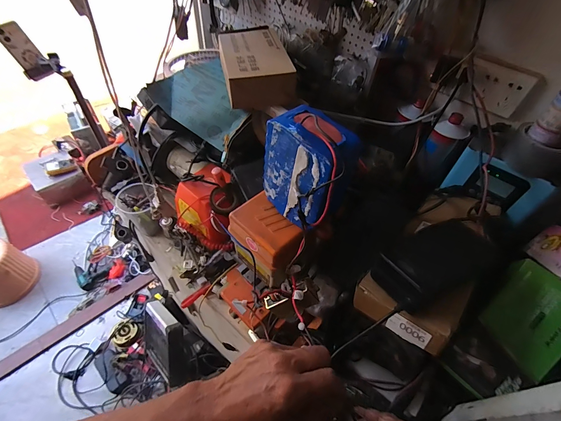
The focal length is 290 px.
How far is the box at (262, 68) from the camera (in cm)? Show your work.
Endpoints: (259, 26), (259, 110)
True size ≈ 17.8 cm
Size in the image = 110 − 26 = 84 px
Distance = focal length × true size ÷ size in the image = 290 × 17.8 ÷ 84 = 61.5 cm
